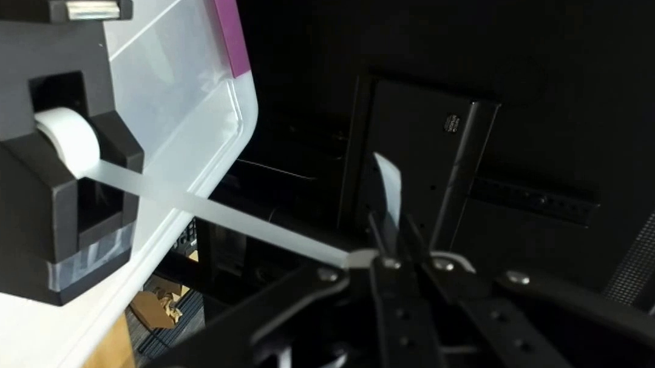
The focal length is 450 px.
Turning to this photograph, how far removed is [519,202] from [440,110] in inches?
6.97

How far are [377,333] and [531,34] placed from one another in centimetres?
56.8

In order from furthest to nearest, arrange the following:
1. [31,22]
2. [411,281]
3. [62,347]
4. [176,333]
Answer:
[176,333]
[62,347]
[31,22]
[411,281]

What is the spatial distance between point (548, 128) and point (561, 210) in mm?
119

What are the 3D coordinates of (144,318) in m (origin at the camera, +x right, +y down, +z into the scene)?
(-0.761, 0.562, 1.817)

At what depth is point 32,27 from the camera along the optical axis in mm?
186

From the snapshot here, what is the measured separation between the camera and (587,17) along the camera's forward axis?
530 millimetres

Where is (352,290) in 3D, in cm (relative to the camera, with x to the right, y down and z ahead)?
(0.7, 2.9, 12.1)

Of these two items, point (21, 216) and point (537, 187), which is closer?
point (21, 216)

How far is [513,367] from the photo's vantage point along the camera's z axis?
8.2 centimetres

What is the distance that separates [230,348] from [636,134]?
0.63 metres

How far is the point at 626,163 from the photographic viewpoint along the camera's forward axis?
1.919ft

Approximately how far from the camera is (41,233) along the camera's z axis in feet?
0.66

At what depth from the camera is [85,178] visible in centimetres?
22.4

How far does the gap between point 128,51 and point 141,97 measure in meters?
0.04

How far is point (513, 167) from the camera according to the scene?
64.1cm

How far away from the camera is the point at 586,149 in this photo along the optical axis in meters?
0.59

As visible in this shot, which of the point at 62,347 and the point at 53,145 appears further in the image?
the point at 62,347

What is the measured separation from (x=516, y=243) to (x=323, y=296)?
650mm

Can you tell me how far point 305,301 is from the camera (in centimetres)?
10.6

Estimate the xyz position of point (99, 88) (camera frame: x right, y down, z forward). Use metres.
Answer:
(-0.116, -0.049, 0.223)

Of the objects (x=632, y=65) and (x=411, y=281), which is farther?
(x=632, y=65)

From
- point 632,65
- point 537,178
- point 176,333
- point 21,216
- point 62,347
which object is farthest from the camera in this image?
point 176,333
